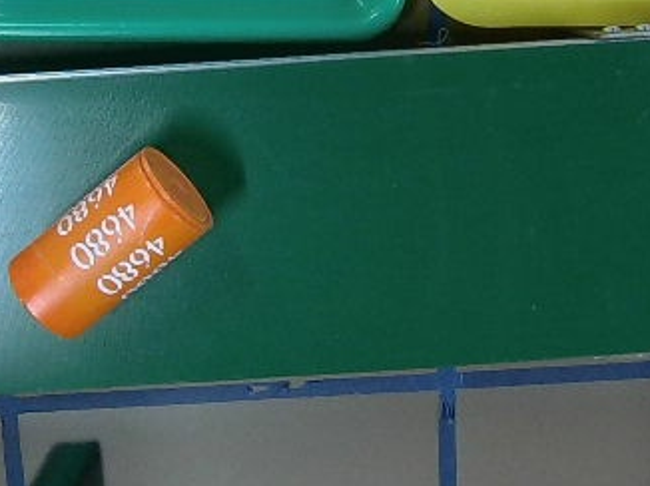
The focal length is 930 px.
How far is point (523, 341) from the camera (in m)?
0.436
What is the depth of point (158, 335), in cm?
43.8
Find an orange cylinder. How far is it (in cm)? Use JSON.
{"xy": [144, 214], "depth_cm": 39.8}
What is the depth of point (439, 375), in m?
0.510
